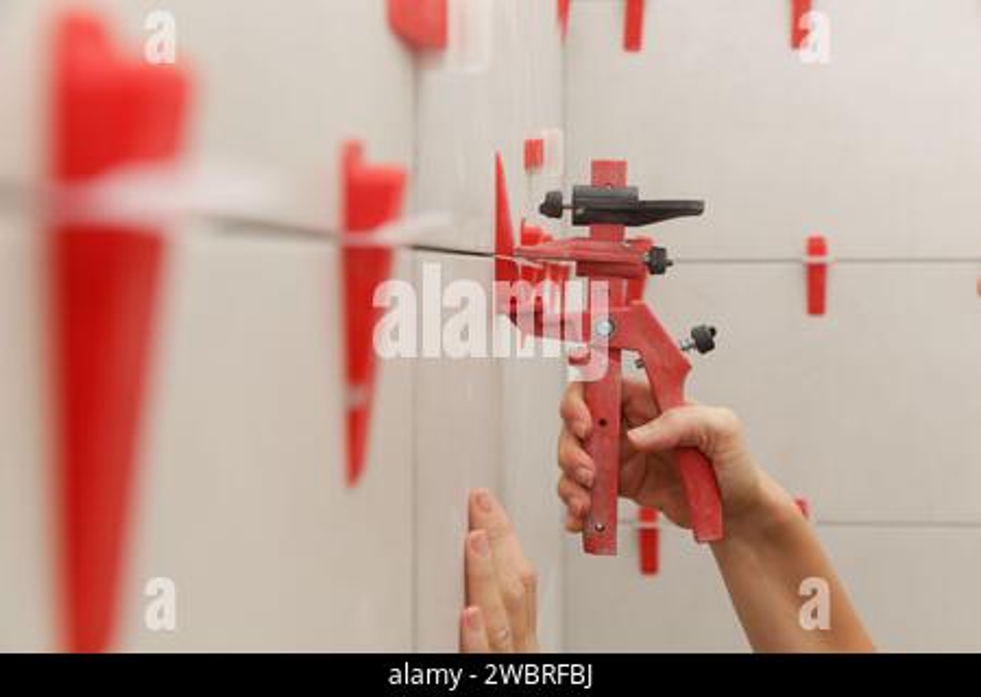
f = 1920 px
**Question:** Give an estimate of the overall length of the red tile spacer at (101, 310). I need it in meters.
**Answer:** 0.090 m

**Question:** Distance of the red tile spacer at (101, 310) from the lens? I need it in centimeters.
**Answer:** 27.4 cm

